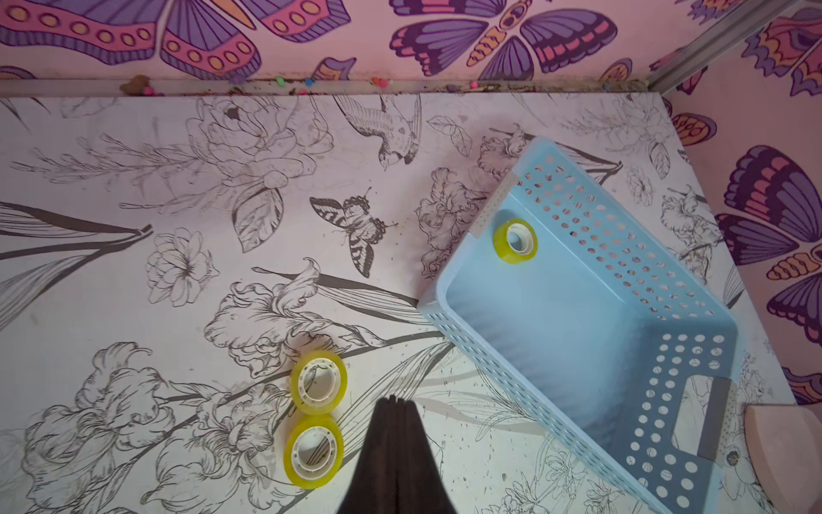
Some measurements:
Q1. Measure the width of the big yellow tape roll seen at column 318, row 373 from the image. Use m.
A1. 0.047 metres

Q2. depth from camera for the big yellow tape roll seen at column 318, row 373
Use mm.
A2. 263 millimetres

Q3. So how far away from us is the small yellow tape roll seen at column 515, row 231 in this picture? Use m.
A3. 0.348 metres

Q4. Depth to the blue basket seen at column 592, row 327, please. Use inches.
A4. 13.9 inches

